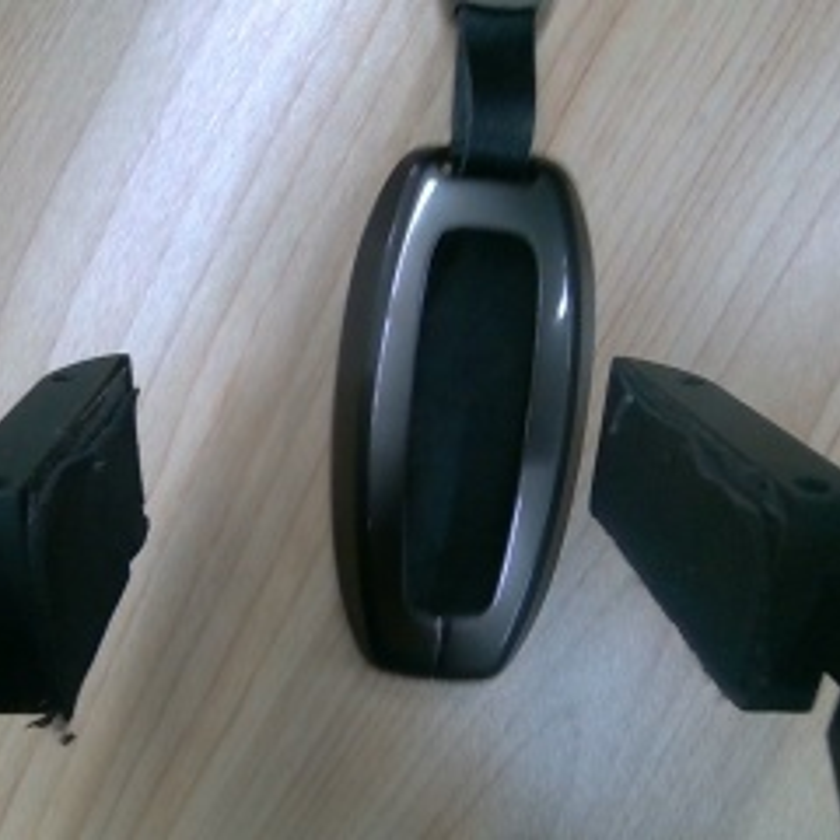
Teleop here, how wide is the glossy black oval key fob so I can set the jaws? 4.1 centimeters.
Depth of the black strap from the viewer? 13.3 centimeters.
